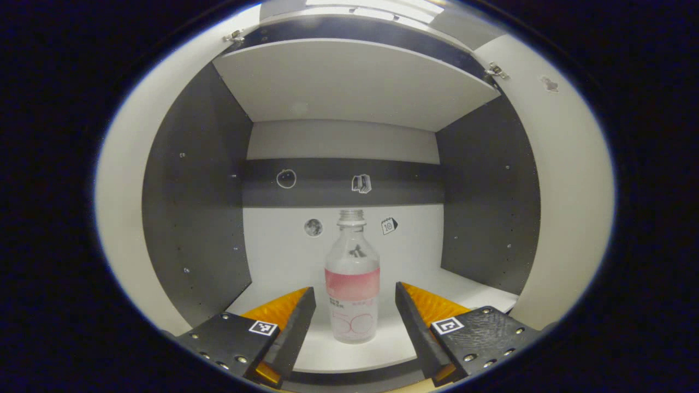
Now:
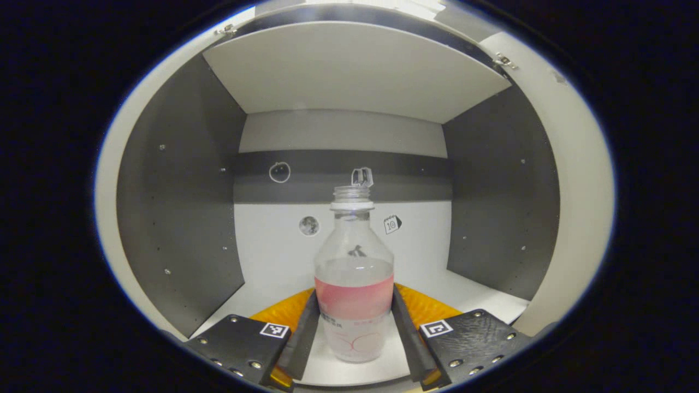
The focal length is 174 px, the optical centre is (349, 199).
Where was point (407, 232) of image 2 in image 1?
[402, 233]
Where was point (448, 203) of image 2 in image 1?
[440, 206]
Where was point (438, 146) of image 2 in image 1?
[431, 153]
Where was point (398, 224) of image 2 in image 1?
[395, 225]
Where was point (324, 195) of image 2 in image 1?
[327, 200]
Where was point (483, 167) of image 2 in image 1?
[472, 172]
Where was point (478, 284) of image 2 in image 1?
[470, 280]
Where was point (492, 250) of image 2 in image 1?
[482, 248]
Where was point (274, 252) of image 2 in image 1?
[281, 252]
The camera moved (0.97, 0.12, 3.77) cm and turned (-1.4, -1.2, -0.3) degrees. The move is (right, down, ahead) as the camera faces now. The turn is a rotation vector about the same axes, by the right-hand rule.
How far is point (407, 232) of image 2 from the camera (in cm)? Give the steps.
In image 1: (402, 233)
Lens distortion: small
Corrected for the turn = (402, 233) rotated by (1.4, 1.2, 0.3) degrees = (406, 229)
Parallax in y = 229 - 232 = -3 px, too small to triangulate
Estimated depth ≈ 38.7 cm
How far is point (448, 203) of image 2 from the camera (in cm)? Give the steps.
In image 1: (440, 206)
Lens distortion: too large to triangulate
Estimated depth ≈ 41.0 cm
